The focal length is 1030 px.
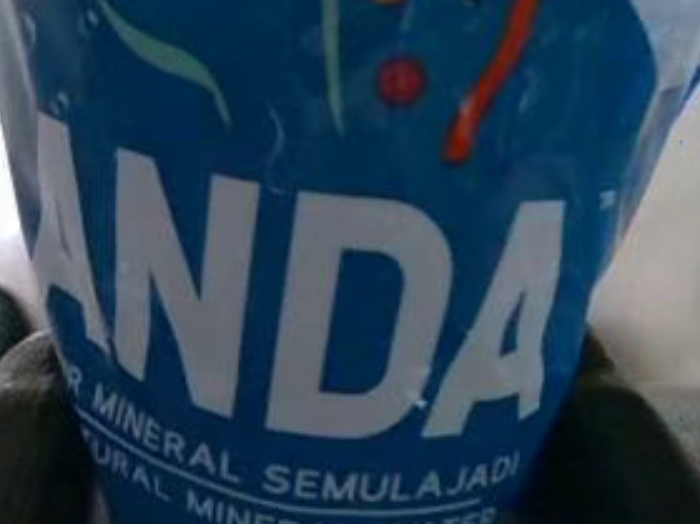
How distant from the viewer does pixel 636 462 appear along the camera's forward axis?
0.228ft

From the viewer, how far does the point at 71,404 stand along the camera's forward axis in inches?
2.80

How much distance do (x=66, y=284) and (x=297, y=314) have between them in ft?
0.054

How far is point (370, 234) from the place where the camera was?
0.057 metres

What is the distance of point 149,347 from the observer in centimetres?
6.2

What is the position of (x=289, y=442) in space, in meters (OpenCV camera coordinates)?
(-0.004, 0.011, 0.062)

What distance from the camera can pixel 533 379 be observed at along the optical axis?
67mm

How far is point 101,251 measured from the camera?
61 mm

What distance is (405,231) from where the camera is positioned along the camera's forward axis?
5.8 cm

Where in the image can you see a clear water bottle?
(324, 287)

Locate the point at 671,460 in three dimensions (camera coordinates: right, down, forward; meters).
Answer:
(0.021, 0.013, 0.070)

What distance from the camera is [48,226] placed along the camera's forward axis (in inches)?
2.51

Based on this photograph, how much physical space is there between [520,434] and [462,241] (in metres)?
0.016
